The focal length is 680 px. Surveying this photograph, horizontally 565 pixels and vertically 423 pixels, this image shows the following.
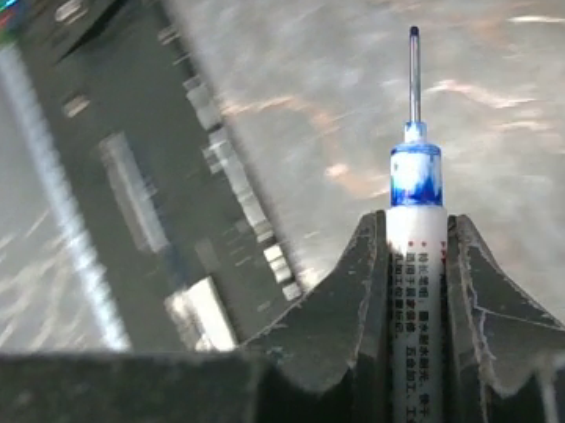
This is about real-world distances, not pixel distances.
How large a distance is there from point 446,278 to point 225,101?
24.7cm

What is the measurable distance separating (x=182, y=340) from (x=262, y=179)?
97 millimetres

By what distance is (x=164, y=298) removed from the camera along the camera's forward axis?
376 mm

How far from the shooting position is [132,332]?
0.393 metres

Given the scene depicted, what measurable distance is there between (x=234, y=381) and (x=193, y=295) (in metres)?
0.329

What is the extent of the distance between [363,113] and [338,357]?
0.228 metres

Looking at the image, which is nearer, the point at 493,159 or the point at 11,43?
the point at 493,159

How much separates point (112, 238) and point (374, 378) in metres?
0.334

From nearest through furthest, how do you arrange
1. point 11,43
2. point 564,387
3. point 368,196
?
point 564,387 < point 368,196 < point 11,43

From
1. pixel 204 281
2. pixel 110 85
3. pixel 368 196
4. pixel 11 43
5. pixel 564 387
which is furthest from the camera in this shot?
pixel 11 43

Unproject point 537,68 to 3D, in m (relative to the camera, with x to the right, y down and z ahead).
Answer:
(0.097, -0.055, 0.243)

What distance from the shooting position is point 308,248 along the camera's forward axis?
318mm

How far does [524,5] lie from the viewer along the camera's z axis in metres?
0.245

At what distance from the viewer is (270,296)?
1.094 feet

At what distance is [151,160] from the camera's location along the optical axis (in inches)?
14.99

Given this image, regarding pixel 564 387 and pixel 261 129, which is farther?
pixel 261 129

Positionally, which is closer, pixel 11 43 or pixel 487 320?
pixel 487 320

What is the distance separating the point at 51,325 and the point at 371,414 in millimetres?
385

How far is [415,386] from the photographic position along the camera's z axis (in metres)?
0.110

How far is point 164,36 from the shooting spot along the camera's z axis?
0.373m

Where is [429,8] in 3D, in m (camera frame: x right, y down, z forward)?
(0.061, -0.085, 0.272)

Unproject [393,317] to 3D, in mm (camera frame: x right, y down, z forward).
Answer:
(19, 18, 116)

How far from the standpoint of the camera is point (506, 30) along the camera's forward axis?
250mm
